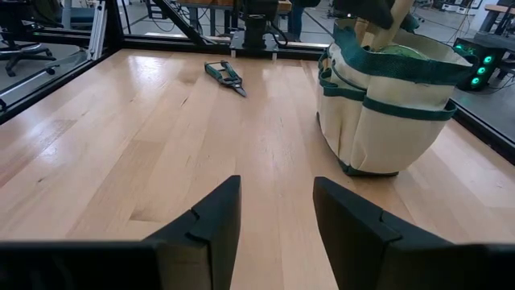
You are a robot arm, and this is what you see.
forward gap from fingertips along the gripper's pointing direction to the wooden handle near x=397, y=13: 22 cm
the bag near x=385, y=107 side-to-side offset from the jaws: right: 11 cm
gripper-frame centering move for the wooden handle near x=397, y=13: right: 14 cm; up: 9 cm
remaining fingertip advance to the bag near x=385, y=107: 15 cm
